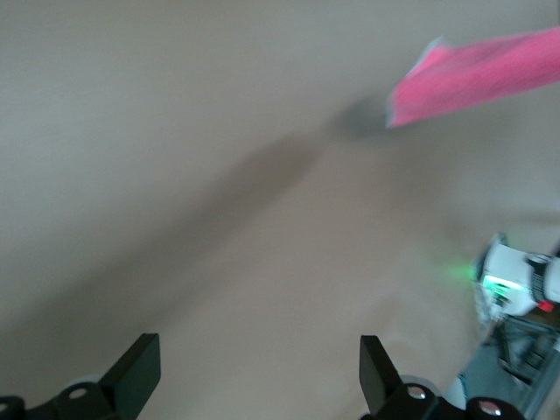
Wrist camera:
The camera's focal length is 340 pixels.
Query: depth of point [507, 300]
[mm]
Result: 951 mm
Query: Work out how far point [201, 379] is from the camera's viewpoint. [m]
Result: 0.496 m
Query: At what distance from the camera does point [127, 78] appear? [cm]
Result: 40.7 cm
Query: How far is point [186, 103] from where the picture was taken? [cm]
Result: 44.9 cm
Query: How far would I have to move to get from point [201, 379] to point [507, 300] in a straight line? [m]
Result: 0.883 m
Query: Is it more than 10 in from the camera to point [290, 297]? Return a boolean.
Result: true
